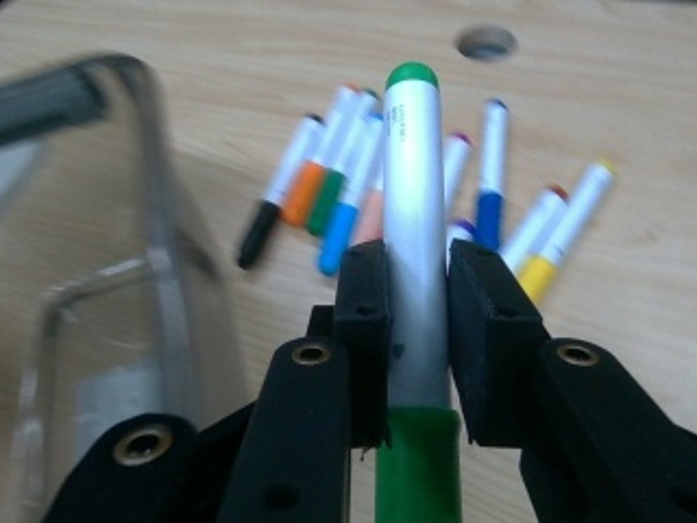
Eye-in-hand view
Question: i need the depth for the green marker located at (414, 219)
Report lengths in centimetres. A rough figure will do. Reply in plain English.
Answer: The depth of the green marker located at (414, 219) is 10 cm.

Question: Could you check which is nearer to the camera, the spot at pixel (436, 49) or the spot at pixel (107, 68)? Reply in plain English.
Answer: Out of the spot at pixel (436, 49) and the spot at pixel (107, 68), closest to the camera is the spot at pixel (107, 68).

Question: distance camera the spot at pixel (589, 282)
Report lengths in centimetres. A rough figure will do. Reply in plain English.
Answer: Measured from the camera, the spot at pixel (589, 282) is 26 cm away.

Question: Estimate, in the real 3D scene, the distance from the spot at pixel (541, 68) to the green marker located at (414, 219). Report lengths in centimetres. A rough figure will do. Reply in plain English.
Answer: The spot at pixel (541, 68) and the green marker located at (414, 219) are 33 cm apart.

